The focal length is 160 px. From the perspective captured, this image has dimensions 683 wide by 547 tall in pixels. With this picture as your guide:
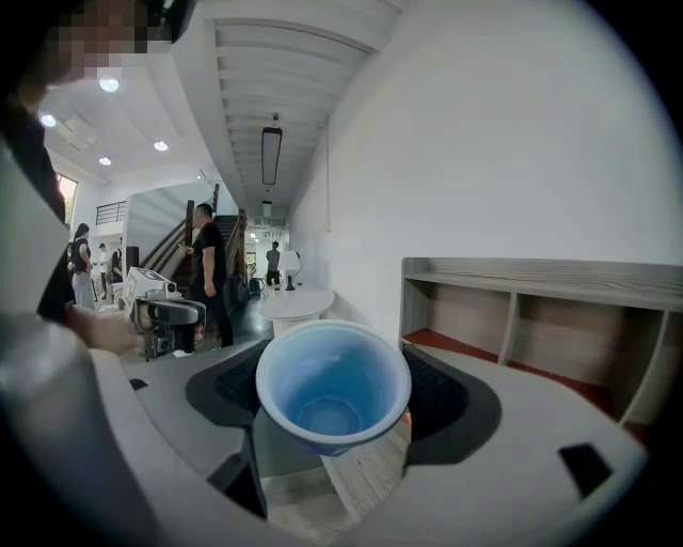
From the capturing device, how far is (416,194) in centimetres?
57.1

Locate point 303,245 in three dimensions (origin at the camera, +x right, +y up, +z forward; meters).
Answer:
(-0.610, 0.408, 2.553)

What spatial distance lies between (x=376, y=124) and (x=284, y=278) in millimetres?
1438

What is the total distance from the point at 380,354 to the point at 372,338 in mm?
11

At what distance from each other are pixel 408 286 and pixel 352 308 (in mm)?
655

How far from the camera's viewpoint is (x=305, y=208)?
2.360 meters

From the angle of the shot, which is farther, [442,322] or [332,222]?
[332,222]

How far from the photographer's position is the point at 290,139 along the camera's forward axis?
1.703 m

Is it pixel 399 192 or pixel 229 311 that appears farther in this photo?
pixel 229 311

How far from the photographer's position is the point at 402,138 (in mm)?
585

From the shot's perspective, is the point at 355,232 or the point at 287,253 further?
the point at 287,253

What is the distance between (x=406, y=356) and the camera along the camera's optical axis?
0.082 m

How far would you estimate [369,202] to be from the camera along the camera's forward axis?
0.871 meters

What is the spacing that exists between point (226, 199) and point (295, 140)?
171.15 inches

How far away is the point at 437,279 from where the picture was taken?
1.289ft

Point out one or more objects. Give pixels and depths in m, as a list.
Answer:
- round white table [294,302]: 1.039 m

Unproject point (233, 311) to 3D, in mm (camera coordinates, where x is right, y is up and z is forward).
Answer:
(-2156, -821, 2814)

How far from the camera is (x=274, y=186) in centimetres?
298.7
